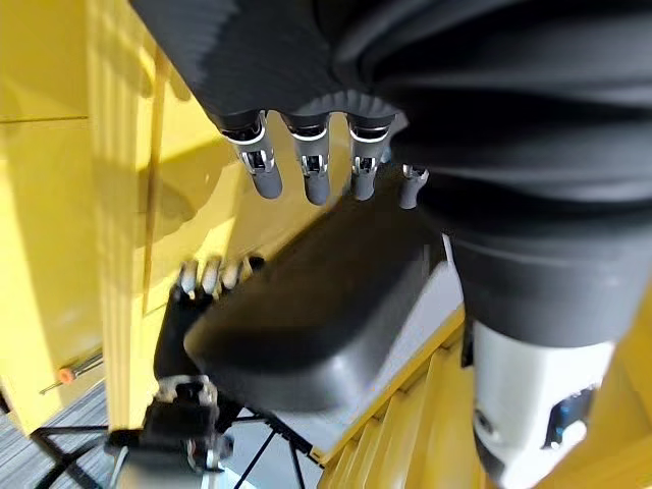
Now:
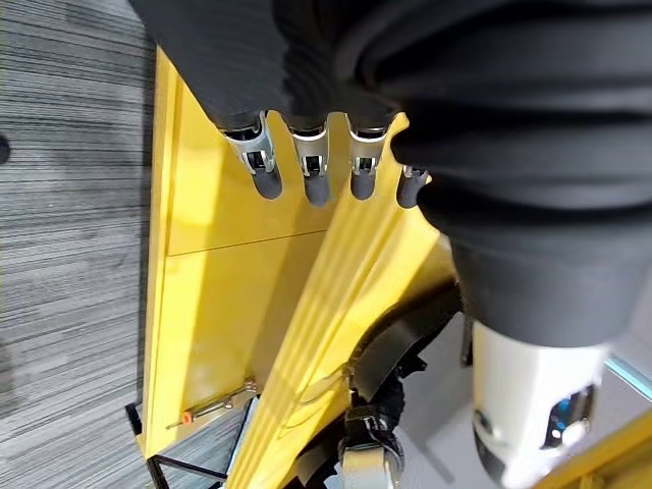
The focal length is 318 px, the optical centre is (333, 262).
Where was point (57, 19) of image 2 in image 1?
out of view
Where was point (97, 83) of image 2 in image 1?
out of view
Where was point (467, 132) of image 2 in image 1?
on the gripper
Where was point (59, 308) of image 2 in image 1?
out of view
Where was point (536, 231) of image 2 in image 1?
on the gripper
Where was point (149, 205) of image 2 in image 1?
out of view
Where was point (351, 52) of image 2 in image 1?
on the gripper
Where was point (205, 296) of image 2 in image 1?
[30, 209]
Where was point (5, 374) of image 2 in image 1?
out of view
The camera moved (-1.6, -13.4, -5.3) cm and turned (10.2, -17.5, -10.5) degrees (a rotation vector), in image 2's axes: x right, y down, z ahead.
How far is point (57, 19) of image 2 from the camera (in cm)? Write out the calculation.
Same point in image 1: out of view, so can't triangulate
Estimated depth ~ 48.7 cm
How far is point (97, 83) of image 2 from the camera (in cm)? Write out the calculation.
Same point in image 1: out of view, so can't triangulate
Estimated depth ~ 56.8 cm
